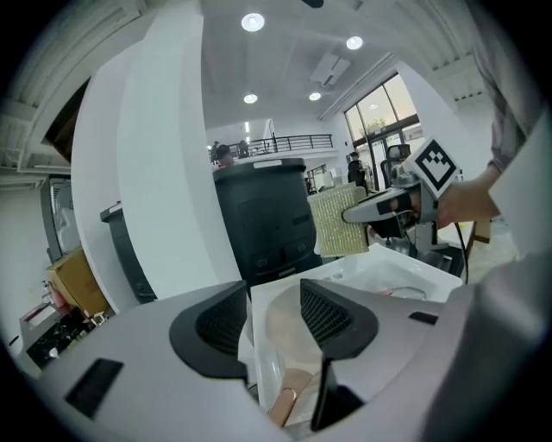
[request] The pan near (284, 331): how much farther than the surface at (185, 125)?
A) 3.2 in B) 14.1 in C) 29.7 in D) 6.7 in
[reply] A
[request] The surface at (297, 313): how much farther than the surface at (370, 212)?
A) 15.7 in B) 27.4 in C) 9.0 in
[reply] C
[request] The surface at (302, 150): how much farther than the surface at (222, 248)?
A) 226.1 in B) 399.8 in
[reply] A
